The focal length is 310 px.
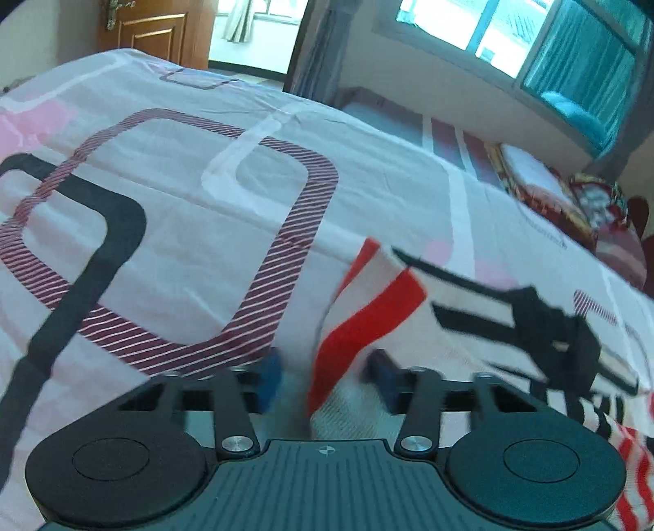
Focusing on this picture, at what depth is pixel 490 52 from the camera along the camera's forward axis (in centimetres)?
124.3

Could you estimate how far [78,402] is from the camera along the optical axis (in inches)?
4.20

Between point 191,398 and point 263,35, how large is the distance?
11.465 feet

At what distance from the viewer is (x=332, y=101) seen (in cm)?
149.5

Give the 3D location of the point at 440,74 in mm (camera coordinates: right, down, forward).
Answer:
(620, -1146, 1314)

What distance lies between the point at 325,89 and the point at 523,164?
1091mm

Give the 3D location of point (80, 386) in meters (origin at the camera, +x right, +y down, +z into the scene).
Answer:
(-0.128, 0.054, 0.111)

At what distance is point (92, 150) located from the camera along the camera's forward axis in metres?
0.207

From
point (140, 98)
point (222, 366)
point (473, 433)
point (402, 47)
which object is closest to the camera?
point (473, 433)

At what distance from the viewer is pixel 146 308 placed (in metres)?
0.150

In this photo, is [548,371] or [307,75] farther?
[307,75]

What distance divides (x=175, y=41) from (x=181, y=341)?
2017 mm

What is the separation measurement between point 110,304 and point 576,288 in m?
0.479

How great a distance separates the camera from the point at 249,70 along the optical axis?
8.407 feet

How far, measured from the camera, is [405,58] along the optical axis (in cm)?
129.7

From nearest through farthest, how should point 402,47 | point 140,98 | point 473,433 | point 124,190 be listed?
point 473,433, point 124,190, point 140,98, point 402,47

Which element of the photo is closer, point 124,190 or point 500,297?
point 124,190

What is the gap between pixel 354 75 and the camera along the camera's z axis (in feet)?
4.672

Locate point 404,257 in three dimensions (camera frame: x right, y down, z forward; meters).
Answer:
(0.057, -0.018, 0.222)

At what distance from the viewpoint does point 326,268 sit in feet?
0.673

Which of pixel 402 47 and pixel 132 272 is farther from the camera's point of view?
pixel 402 47

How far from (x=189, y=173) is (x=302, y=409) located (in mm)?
200

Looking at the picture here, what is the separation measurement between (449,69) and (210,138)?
164.2cm
